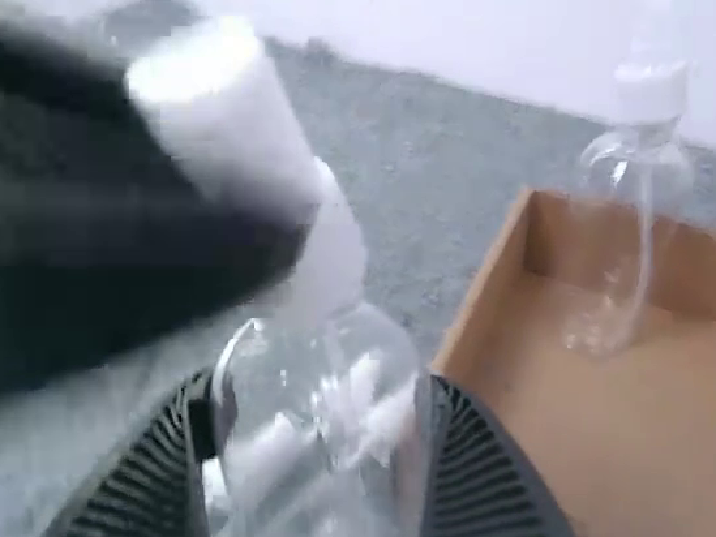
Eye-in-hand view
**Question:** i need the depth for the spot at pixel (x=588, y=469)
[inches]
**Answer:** It's 10.3in away.

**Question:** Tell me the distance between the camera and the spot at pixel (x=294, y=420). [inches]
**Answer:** 4.4in, roughly.

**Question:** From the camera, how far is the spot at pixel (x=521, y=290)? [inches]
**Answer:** Somewhere near 13.4in.

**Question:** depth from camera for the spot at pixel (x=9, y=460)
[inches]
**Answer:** 10.1in or so.

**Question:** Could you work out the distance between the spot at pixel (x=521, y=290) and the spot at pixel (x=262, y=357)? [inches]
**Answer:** 9.9in or so.

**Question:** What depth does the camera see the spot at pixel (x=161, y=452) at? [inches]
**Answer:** Looks like 3.9in.

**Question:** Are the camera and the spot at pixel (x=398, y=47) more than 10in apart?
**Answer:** Yep.

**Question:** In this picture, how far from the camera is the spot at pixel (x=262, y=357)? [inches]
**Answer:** Depth: 4.5in.

